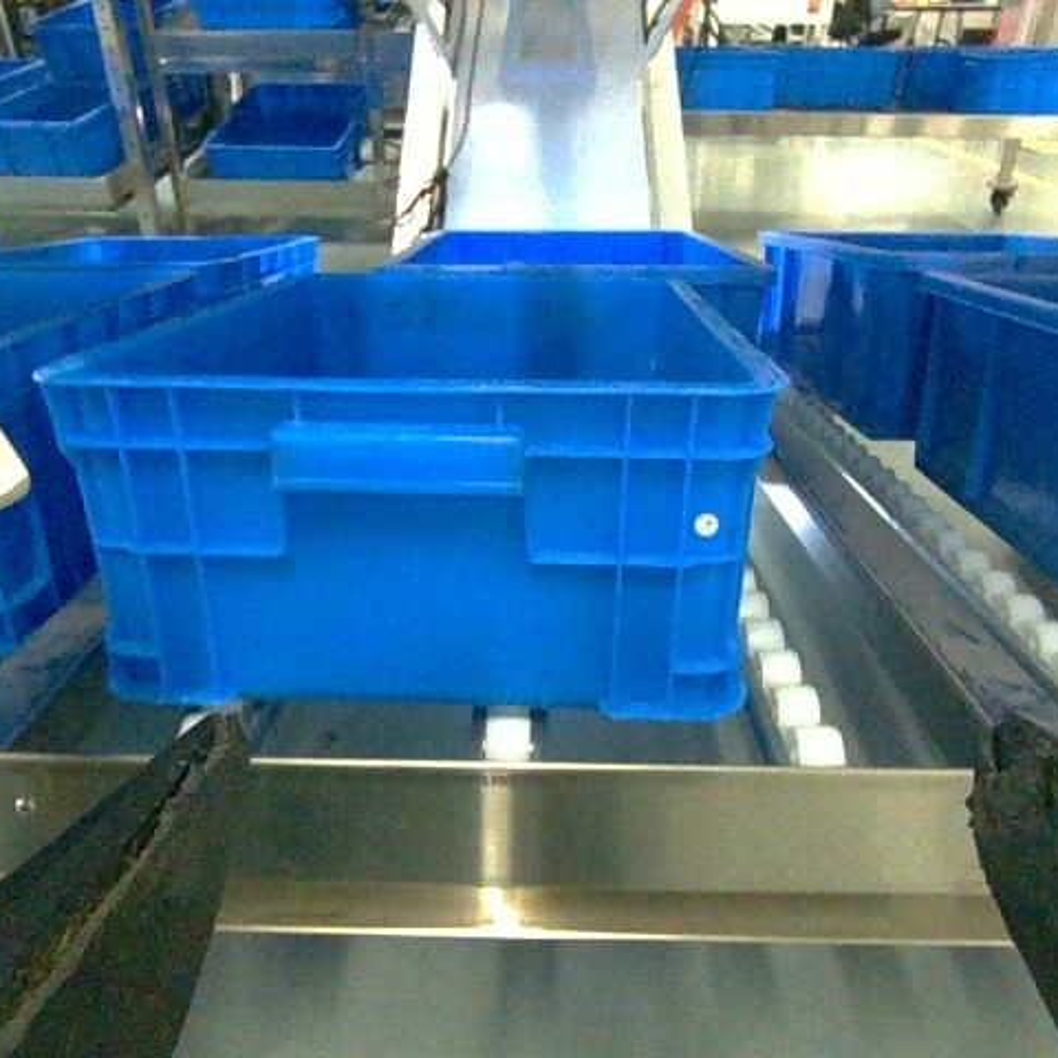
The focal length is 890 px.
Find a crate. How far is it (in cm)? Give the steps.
Location: (503, 463)
Edge pixels: (81, 479), (751, 501)
Apparent size = sqrt((751 - 81)^2 + (501 - 479)^2) = 670 px
Physical size ≈ 29.2 cm
Distance from the camera = focal length * physical size / apparent size = 890 * 29.2 / 670 = 38.8 cm
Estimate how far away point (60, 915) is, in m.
0.07
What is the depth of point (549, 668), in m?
0.42
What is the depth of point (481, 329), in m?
0.77
